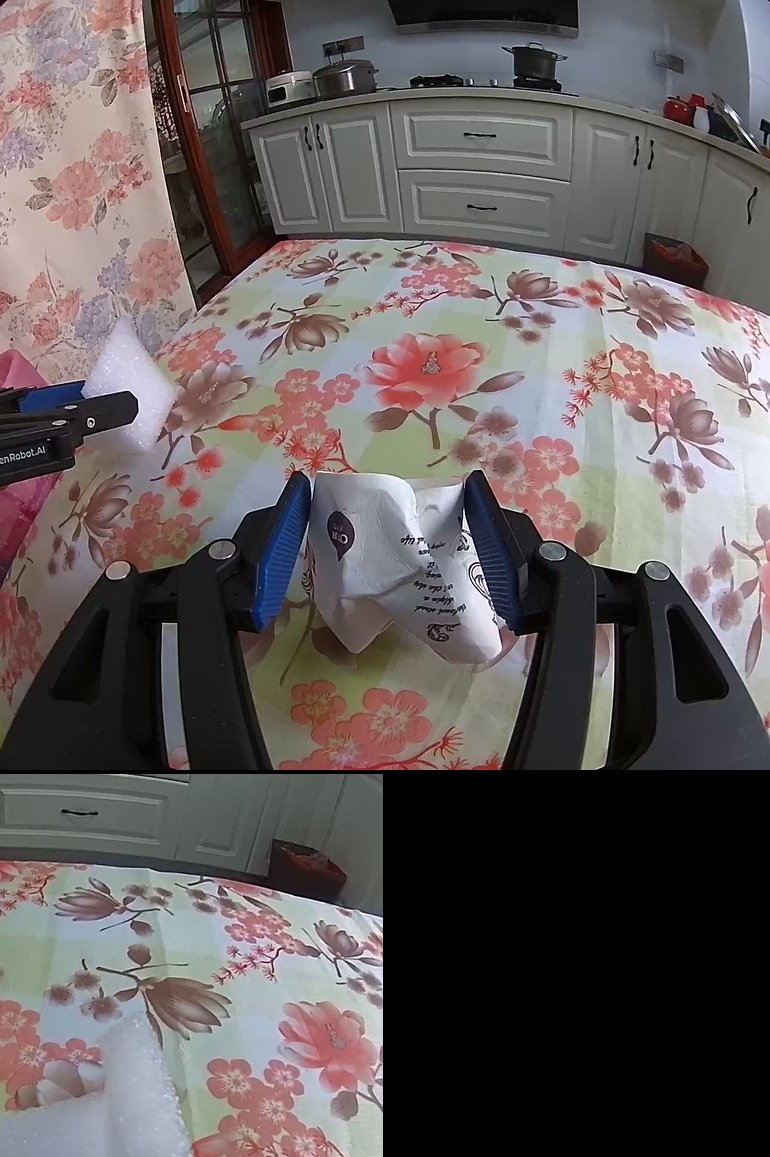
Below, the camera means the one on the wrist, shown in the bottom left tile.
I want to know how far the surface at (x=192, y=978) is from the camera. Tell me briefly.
The surface at (x=192, y=978) appears at a camera distance of 28.2 cm.
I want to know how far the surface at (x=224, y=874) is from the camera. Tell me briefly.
The surface at (x=224, y=874) appears at a camera distance of 174.0 cm.
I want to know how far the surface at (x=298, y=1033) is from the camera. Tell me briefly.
The surface at (x=298, y=1033) appears at a camera distance of 26.9 cm.
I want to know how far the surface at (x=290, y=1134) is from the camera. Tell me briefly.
The surface at (x=290, y=1134) appears at a camera distance of 20.8 cm.
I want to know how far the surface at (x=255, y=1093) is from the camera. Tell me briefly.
The surface at (x=255, y=1093) appears at a camera distance of 22.3 cm.
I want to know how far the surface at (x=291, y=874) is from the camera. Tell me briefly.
The surface at (x=291, y=874) appears at a camera distance of 151.6 cm.
